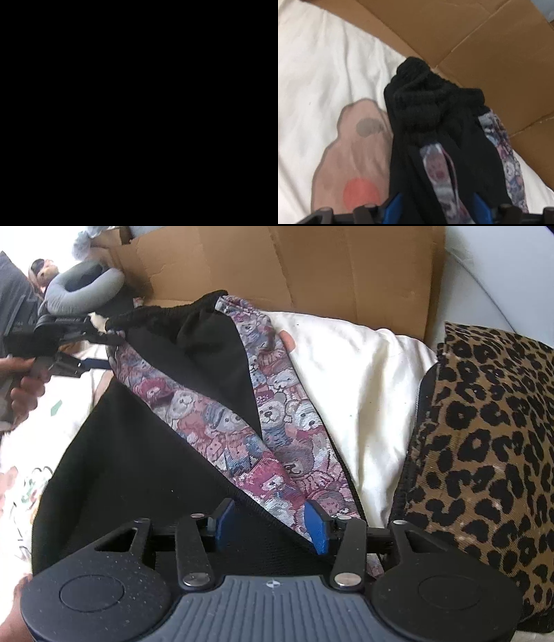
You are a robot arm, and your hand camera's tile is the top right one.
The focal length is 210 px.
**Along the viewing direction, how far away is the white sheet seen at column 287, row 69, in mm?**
The range from the camera to the white sheet seen at column 287, row 69 is 194 millimeters.

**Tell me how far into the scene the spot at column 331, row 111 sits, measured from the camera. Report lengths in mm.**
The distance between the lens and the spot at column 331, row 111 is 207 millimeters.

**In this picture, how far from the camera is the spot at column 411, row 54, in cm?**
The range from the camera to the spot at column 411, row 54 is 35.6 centimeters.

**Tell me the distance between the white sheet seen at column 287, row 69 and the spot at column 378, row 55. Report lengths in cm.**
A string stretched from the white sheet seen at column 287, row 69 to the spot at column 378, row 55 would measure 13.4 centimeters.

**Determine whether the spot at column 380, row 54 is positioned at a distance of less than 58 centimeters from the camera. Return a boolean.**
True

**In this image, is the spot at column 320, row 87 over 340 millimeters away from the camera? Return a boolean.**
False

